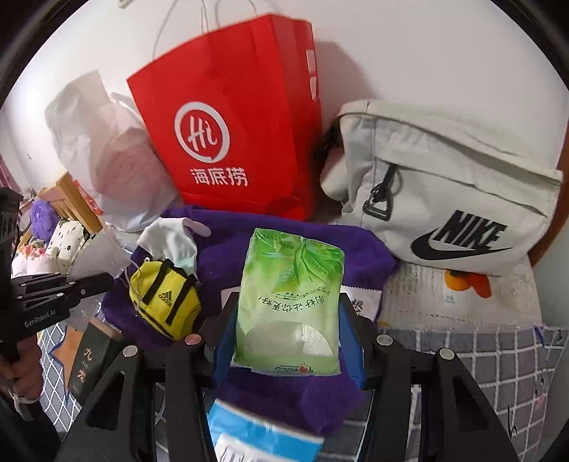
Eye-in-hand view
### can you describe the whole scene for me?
a black gripper holds a green and white wrapped pack above a purple fabric container with a yellow and black item in it. behind that are a red paper bag and a pale grey nike bag against a white wall. a dark checked cloth covers part of the surface, and another black gripper shows at the left edge.

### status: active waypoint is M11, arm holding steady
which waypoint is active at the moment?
the active waypoint is M11.

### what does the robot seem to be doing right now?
it seems to be holding a green and white plastic-wrapped pack over a purple fabric container.

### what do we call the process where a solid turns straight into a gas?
sublimation

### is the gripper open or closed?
closed around a pack

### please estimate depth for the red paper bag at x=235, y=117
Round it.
8 inches

